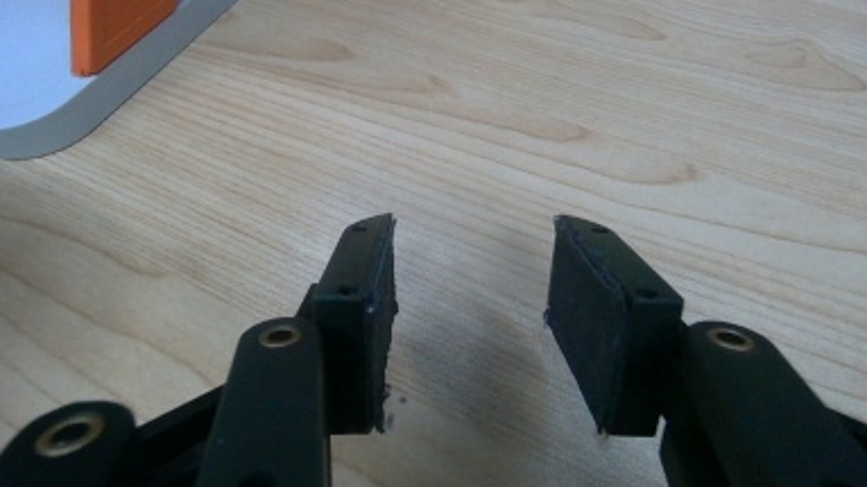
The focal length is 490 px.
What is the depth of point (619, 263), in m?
0.080
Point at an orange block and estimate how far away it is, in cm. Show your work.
Location: (123, 1)
Endpoints: (71, 20), (164, 20)
Size in pixels = 164 - 71 = 93 px
Real size ≈ 2.6 cm
Depth = focal length · real size / size in pixels = 490 · 2.6 / 93 = 13.7 cm
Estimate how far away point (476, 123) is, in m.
0.156
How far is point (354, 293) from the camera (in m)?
0.074
